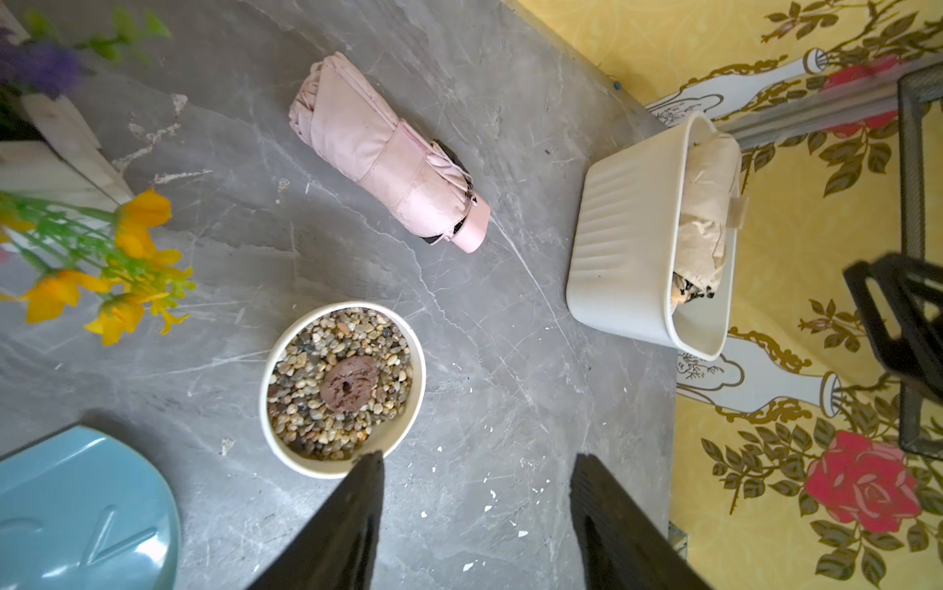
Query: Is the gap between the fingertips and the white storage box at (630, 207) smaller than 0.51 metres?
Result: Yes.
